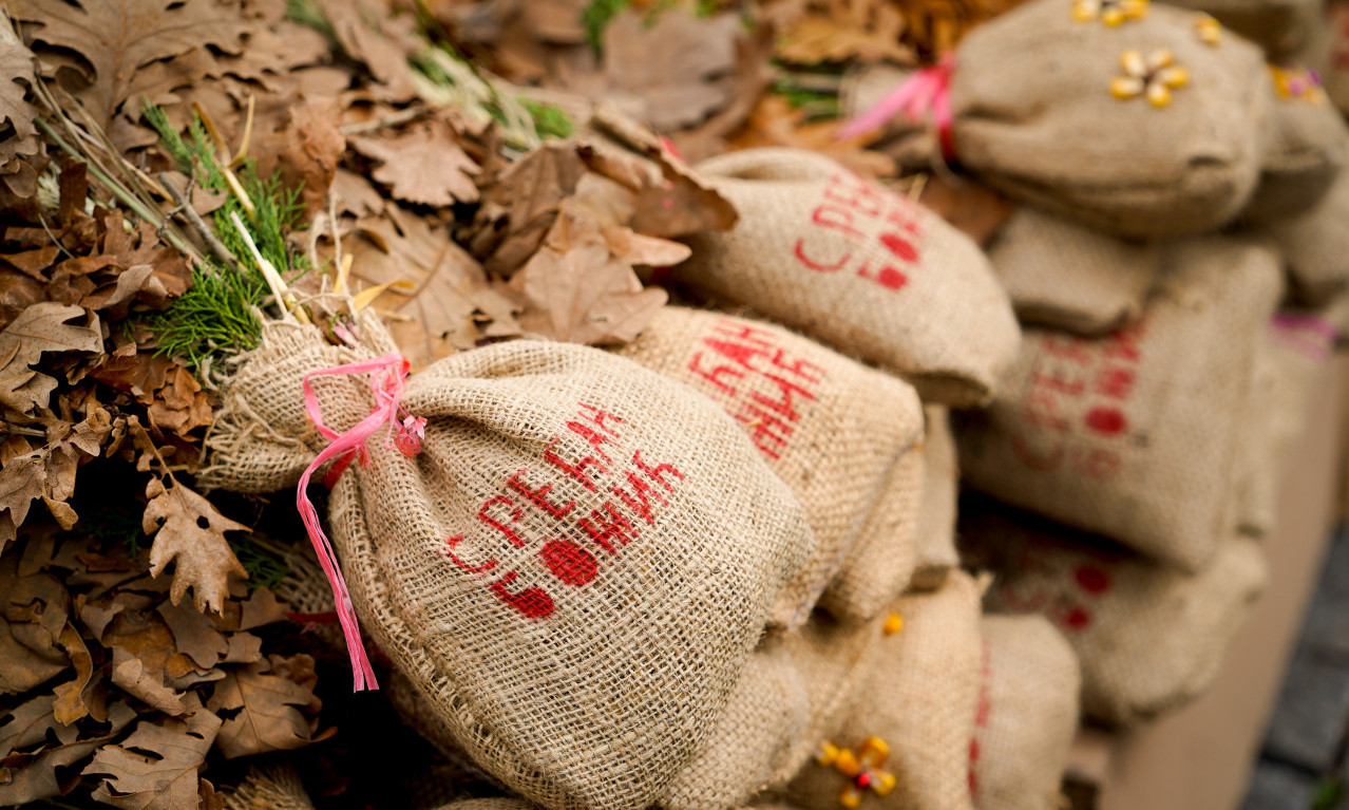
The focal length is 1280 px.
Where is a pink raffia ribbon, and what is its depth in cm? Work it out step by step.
Pixel: (344, 455)
Edge pixels: (353, 690), (368, 360)
Size in the image = sqrt((368 - 353)^2 + (690 - 360)^2) = 330 px
Actual size: about 11.9 cm
Depth = focal length * actual size / size in the image = 1280 * 11.9 / 330 = 46.2 cm
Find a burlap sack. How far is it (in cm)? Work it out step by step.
Pixel: (855, 270)
Edge pixels: (699, 170), (1012, 357)
Size in the image = sqrt((1012 - 699)^2 + (357 - 170)^2) = 365 px
Actual size: about 16.9 cm
Depth = focal length * actual size / size in the image = 1280 * 16.9 / 365 = 59.3 cm
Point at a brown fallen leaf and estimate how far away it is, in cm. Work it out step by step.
Pixel: (583, 287)
Edge pixels: (530, 260), (646, 323)
Size in the image = sqrt((646 - 530)^2 + (323 - 260)^2) = 132 px
Actual size: about 5.6 cm
Depth = focal length * actual size / size in the image = 1280 * 5.6 / 132 = 54.3 cm
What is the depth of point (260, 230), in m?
0.512
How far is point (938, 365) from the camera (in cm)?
58.2
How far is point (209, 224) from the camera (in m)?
0.515
